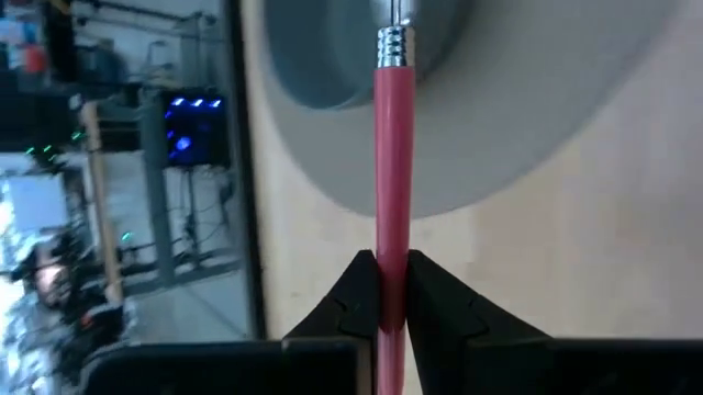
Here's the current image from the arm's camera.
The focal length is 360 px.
<question>I want to know how far pixel (191, 249) is from the camera.</question>
<answer>It's roughly 2.48 m from the lens.</answer>
<question>I want to know how far pixel (336, 56) is from the camera.</question>
<answer>It's roughly 0.28 m from the lens.</answer>
<question>I want to know how far pixel (240, 328) is from the camera.</question>
<answer>It's roughly 2.22 m from the lens.</answer>
<question>I want to know how far pixel (183, 301) is from the camera.</question>
<answer>It's roughly 2.64 m from the lens.</answer>
<question>I want to know how far pixel (438, 166) is from the camera.</question>
<answer>It's roughly 0.23 m from the lens.</answer>
<question>I want to know how far pixel (146, 313) is from the camera.</question>
<answer>It's roughly 2.67 m from the lens.</answer>
<question>distance pixel (671, 105) and pixel (146, 313)</question>
<answer>About 3.17 m, straight-line.</answer>
<question>camera to pixel (671, 105) distance pls</question>
<answer>It's about 0.14 m away.</answer>
